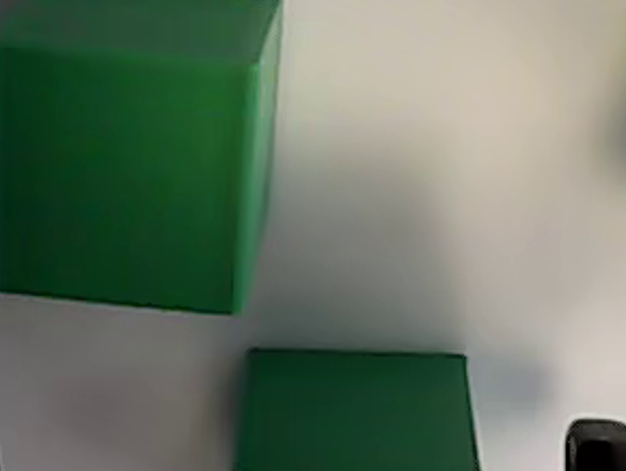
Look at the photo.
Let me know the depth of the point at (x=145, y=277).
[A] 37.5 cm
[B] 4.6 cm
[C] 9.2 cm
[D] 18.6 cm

C

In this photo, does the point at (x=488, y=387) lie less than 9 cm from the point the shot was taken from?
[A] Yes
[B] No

B

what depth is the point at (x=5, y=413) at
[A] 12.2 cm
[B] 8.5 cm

A

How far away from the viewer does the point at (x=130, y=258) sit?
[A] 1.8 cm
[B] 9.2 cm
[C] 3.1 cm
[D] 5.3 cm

B

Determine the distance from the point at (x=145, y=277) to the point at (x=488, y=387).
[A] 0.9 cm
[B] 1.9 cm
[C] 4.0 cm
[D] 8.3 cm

C

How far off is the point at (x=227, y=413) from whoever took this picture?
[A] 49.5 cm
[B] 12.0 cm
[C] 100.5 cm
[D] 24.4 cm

B

